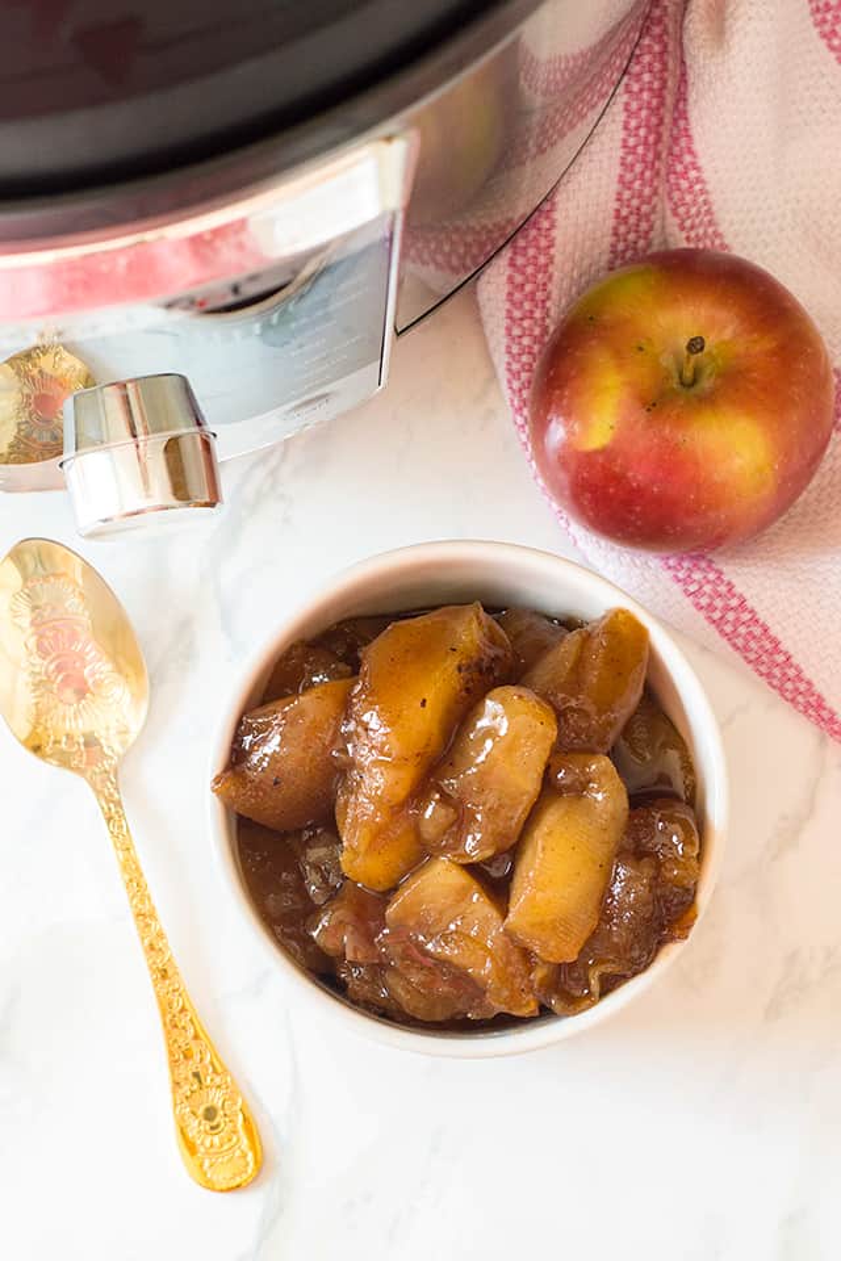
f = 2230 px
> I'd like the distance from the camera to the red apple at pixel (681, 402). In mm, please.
519 mm
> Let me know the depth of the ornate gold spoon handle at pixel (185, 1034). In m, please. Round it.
0.54 m
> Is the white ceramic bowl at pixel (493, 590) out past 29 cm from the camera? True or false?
True
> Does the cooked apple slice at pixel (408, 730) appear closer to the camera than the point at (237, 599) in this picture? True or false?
True
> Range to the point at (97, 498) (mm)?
434 mm
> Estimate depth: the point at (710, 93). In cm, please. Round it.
52 cm
